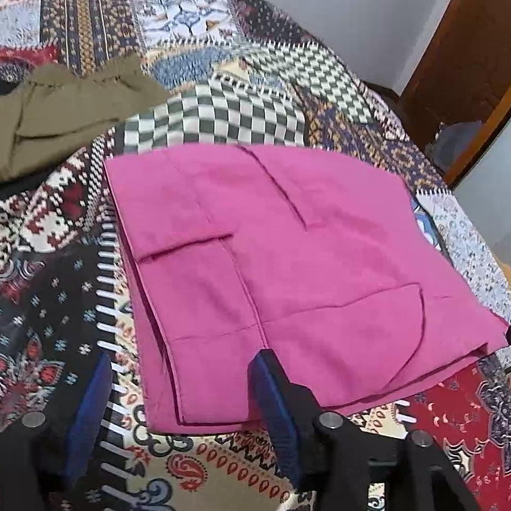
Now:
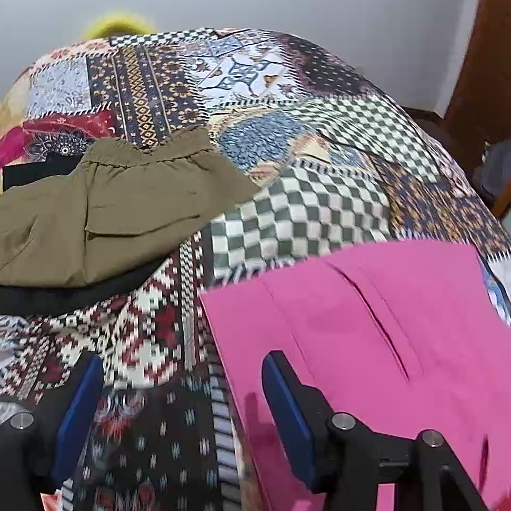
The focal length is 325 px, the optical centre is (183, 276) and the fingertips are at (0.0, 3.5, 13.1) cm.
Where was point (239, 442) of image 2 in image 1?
[119, 279]
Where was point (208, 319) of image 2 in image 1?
[109, 183]
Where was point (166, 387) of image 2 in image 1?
[64, 249]
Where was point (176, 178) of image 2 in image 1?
[103, 93]
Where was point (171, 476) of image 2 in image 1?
[55, 324]
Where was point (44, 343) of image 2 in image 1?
out of view
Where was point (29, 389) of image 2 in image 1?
out of view
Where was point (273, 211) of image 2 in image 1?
[183, 110]
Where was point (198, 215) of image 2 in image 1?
[116, 118]
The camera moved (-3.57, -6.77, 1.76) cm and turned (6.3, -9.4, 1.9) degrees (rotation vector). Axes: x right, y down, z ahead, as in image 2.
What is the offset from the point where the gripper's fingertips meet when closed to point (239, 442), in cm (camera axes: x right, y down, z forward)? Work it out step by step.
Match in image 1: (119, 279)
Lens distortion: too large to triangulate
Estimated depth: about 15.6 cm
Right of the camera: about 3.0 cm
Down from the camera: about 8.9 cm
Offset = (right, down, depth) - fingertips = (3.0, 8.9, 15.6) - (0.0, 3.5, 13.1) = (3.0, 5.4, 2.5) cm
Between the fingers? no
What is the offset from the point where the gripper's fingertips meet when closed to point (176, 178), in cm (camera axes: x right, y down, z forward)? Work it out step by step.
Match in image 1: (103, 93)
Lens distortion: too large to triangulate
Estimated depth: about 34.8 cm
Right of the camera: about -0.8 cm
Down from the camera: about -10.8 cm
Offset = (right, down, depth) - fingertips = (-0.8, -10.8, 34.8) - (0.0, 3.5, 13.1) = (-0.8, -14.3, 21.7) cm
Between the fingers? no
